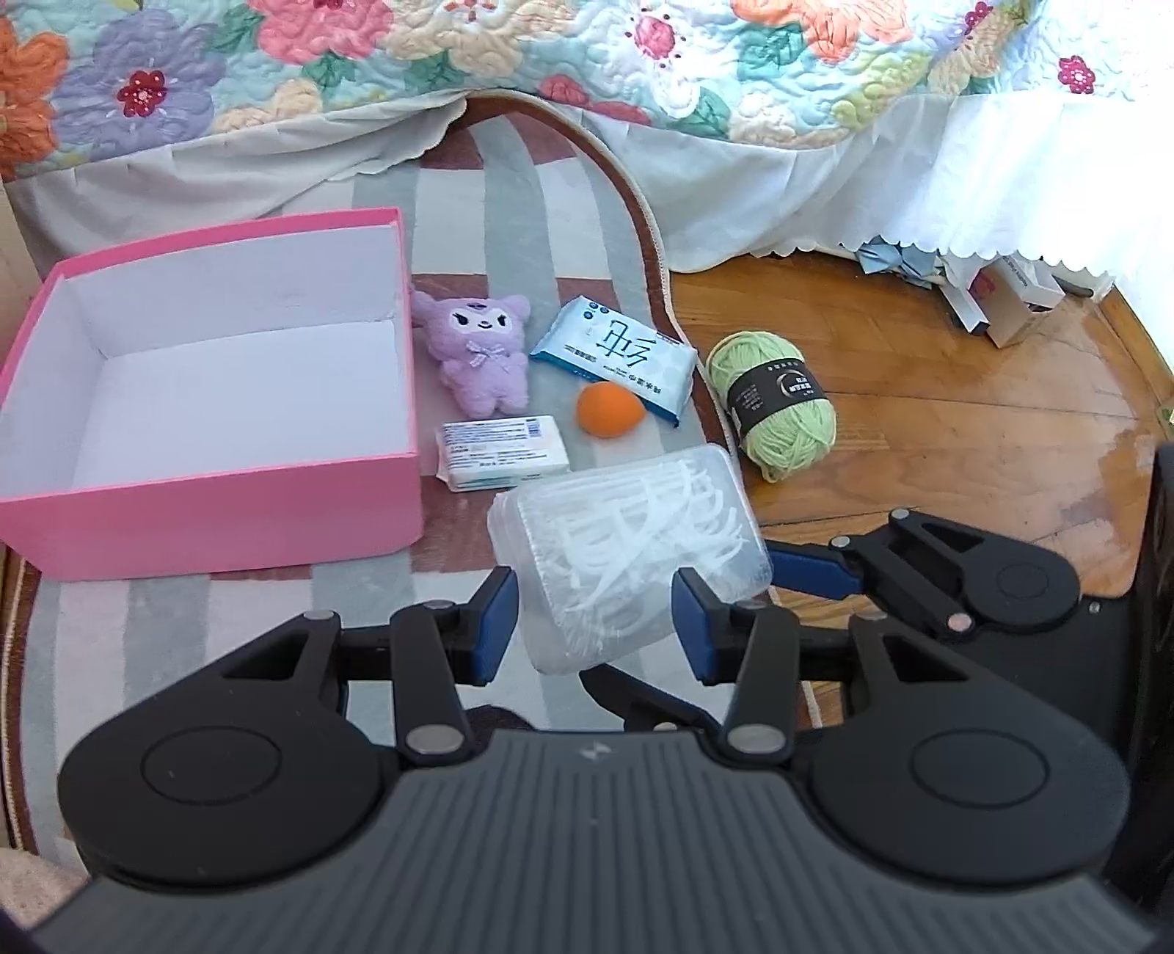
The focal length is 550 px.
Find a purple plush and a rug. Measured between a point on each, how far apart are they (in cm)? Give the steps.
Purple plush: at (481, 352), depth ≈ 37.3 cm
Rug: at (243, 609), depth ≈ 27.0 cm
Difference in the image plane ≈ 20.9 cm
Depth difference = 37.3 - 27.0 = 10.3 cm
Distance = √(difference in the image plane² + depth difference²) = √(20.9² + 10.3²) = 23.3 cm
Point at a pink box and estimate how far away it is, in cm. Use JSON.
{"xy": [219, 514], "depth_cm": 22.4}
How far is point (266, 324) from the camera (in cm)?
36.9
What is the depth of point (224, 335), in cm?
35.9
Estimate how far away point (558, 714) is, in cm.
29.0
